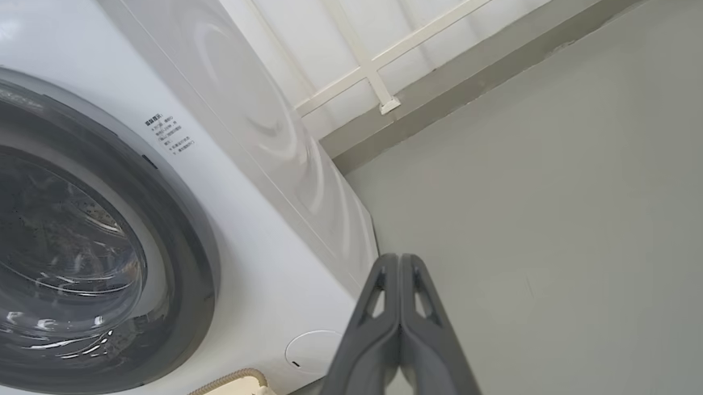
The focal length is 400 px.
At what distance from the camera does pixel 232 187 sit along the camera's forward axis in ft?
1.57

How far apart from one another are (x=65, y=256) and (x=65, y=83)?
1.028 feet

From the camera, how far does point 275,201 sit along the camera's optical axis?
50.9cm

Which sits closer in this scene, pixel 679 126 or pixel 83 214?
pixel 83 214

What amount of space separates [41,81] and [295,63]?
91.5 cm

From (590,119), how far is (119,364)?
95.4 cm

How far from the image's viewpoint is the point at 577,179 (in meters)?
0.70

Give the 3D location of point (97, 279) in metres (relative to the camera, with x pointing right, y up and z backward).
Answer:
(-0.372, -0.120, -0.612)

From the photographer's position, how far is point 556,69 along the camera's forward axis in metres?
1.07

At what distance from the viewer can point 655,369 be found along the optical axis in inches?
15.94

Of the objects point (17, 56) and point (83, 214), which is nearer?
point (17, 56)

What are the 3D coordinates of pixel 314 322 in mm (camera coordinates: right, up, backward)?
(-54, -186, -599)

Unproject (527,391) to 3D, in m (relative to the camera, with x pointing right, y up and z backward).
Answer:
(0.218, -0.241, -0.475)

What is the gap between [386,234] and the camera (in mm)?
919

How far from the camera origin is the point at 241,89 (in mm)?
580

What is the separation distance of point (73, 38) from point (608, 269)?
2.248ft

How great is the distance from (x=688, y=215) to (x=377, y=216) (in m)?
0.64

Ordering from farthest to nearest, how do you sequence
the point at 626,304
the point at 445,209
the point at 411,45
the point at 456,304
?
the point at 411,45
the point at 445,209
the point at 456,304
the point at 626,304

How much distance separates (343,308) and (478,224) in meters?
0.33

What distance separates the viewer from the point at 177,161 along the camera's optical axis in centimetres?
45.8

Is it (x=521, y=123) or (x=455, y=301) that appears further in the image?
(x=521, y=123)

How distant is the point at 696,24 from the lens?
2.784 feet

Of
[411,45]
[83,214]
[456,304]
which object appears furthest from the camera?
[411,45]
